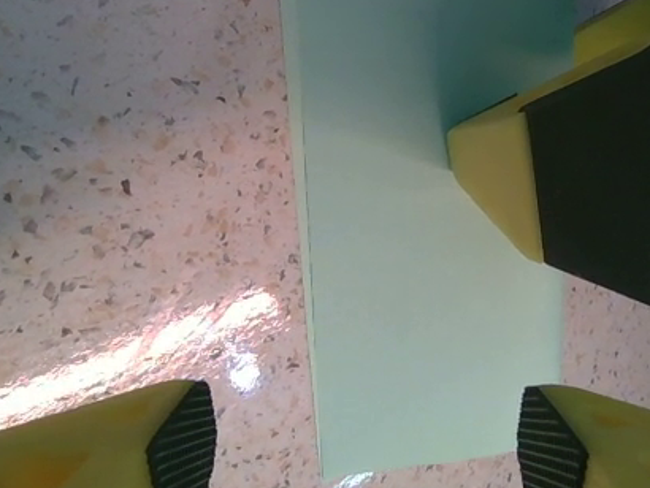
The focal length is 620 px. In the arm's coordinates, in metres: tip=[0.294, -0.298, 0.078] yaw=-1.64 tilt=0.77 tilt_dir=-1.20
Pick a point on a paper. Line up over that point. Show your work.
Paper: at (406, 11)
Where the gripper would land: (177, 294)
Error right in the image ≈ 0.067 m
Error up in the image ≈ 0.067 m
Image right, in the arm's axes = (cos(yaw), sin(yaw)) = (cos(-1.64), sin(-1.64)) = (-0.069, -0.998)
Image up, in the arm's axes = (-sin(yaw), cos(yaw)) = (0.998, -0.069)
Move = error right × image right + error up × image up = 0.067 × (-0.069, -0.998) + 0.067 × (0.998, -0.069) = (0.062, -0.071) m
New position = tip + move = (0.294, -0.298) + (0.062, -0.071) = (0.356, -0.369) m
Distance to move = √(0.062² + (-0.071)²) = 0.094 m
Lined up already (within 0.02 m)? 0.094 ≥ 0.02, so no
